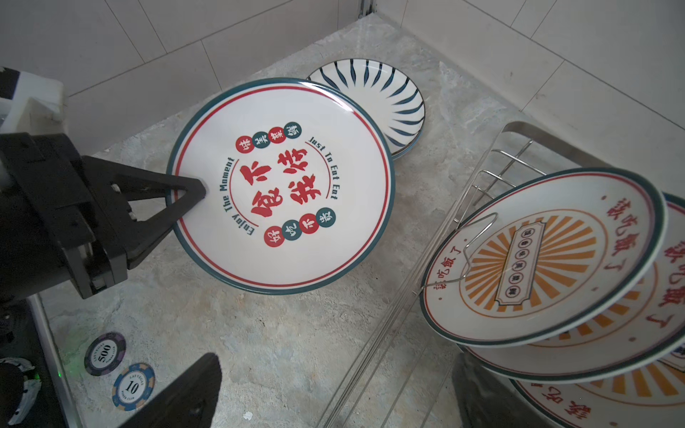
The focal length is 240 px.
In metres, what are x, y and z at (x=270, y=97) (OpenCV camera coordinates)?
(-0.061, -0.126, 0.243)

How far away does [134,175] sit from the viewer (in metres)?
0.177

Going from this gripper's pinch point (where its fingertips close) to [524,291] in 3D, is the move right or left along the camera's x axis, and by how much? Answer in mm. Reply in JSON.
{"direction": "right", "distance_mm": 151}

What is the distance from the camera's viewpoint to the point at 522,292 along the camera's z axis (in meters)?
0.184

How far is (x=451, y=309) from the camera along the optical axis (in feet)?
0.741

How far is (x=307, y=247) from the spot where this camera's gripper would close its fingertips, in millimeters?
125

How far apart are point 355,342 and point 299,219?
5.96 inches

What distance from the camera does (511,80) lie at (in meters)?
0.433

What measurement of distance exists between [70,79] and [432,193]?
542 mm

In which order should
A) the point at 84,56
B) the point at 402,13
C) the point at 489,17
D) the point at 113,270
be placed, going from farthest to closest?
the point at 402,13
the point at 489,17
the point at 84,56
the point at 113,270

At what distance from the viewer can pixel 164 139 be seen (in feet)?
1.249

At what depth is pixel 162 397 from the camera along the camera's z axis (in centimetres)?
7.2

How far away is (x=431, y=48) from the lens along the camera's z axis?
50.5 centimetres

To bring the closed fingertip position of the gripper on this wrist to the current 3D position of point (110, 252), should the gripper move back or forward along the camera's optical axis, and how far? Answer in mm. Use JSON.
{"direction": "forward", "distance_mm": 52}

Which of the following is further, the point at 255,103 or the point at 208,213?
the point at 255,103

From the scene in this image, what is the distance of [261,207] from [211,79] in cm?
38.8

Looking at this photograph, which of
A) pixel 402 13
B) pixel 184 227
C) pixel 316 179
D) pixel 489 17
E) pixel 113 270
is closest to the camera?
pixel 113 270

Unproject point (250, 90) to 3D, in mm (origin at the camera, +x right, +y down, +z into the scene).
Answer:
(-79, -130, 238)

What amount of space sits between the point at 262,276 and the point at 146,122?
42.9 cm

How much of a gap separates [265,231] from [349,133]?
0.122m

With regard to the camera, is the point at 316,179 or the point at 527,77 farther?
the point at 527,77

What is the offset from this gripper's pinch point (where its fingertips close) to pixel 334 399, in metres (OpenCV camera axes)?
(0.007, 0.116, 0.159)

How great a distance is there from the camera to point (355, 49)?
476mm

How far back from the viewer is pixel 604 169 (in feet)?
0.607

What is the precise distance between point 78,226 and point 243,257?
0.334ft

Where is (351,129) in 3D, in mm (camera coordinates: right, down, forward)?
(22, -94, 238)
